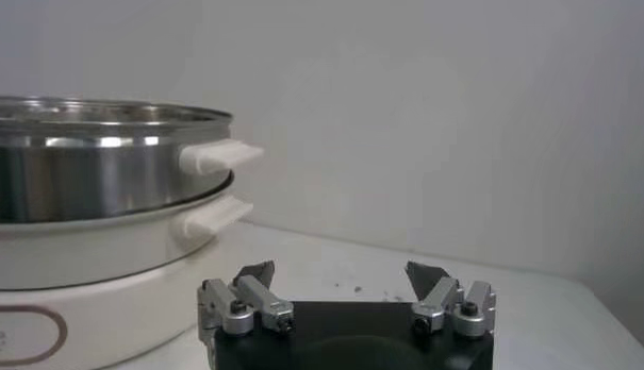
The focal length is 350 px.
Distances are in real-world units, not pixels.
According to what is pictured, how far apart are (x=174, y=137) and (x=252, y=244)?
331 mm

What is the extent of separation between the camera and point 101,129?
25.9 cm

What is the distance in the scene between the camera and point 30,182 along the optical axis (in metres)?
0.249

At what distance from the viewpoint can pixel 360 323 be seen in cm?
15.1

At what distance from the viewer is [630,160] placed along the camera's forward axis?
0.495m

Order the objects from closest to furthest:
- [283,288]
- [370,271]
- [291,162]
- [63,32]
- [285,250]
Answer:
[283,288]
[370,271]
[285,250]
[291,162]
[63,32]

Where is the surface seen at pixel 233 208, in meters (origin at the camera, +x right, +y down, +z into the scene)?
(-0.091, 0.025, 0.363)

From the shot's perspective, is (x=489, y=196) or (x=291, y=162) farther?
(x=291, y=162)

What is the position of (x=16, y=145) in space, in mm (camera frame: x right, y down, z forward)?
(-208, -27, 241)

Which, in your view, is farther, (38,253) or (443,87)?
(443,87)

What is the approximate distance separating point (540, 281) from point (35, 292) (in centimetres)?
62.5

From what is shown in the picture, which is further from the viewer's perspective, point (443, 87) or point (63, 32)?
point (63, 32)

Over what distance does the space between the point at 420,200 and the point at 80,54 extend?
722 millimetres

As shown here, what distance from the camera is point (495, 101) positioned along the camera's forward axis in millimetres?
526

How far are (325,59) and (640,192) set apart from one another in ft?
1.683

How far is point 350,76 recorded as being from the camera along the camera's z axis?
22.86 inches

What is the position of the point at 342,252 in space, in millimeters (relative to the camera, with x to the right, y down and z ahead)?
(34, 113, 589)

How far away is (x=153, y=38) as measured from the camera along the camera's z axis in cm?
66.2

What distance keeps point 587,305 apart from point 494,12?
434 millimetres

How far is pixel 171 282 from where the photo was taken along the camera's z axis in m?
0.331

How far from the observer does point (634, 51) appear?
0.467 meters

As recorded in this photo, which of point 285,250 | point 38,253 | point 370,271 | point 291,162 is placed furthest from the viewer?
point 291,162

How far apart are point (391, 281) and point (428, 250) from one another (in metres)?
0.131
